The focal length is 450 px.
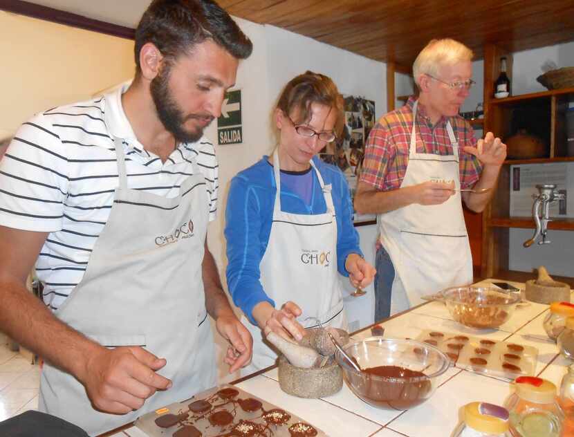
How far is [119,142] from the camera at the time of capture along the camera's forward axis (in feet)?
3.27

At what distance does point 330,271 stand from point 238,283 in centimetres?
38

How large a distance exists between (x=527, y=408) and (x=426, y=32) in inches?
99.1

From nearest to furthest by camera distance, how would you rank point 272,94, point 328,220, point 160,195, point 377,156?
point 160,195 → point 328,220 → point 377,156 → point 272,94

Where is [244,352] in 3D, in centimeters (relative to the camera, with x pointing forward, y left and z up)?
(109, 10, -33)

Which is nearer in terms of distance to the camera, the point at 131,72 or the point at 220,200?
the point at 220,200

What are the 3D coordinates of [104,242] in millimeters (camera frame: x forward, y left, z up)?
(967, 396, -52)

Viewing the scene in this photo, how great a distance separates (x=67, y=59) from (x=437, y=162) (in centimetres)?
321

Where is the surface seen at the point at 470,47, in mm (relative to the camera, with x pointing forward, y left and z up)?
(3082, -1267, 1181)

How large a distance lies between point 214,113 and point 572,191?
2920mm

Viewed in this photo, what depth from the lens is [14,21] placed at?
3.27m

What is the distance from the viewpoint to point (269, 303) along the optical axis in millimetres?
1200

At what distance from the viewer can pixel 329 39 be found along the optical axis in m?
2.82

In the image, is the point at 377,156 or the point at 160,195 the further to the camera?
the point at 377,156

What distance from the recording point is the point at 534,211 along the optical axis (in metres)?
1.58

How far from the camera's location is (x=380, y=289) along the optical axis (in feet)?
6.57

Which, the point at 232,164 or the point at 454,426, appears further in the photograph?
the point at 232,164

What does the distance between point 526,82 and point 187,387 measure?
10.5ft

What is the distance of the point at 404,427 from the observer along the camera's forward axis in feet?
2.66

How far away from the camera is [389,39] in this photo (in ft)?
9.34

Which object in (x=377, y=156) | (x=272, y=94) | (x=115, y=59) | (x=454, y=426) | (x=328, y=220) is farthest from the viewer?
(x=115, y=59)

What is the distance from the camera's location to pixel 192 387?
1144 mm

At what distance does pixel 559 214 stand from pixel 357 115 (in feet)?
5.09
